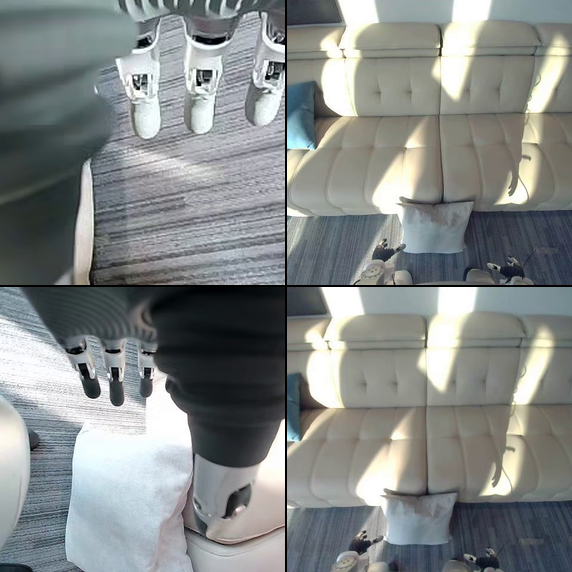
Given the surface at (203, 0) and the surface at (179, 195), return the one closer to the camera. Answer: The surface at (203, 0).
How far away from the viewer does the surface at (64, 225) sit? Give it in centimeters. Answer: 8.7cm.
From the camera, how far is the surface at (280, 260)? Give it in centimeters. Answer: 54.9cm.
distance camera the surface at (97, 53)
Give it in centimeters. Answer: 7.1cm.
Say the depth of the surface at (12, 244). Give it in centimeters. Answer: 7.9cm.
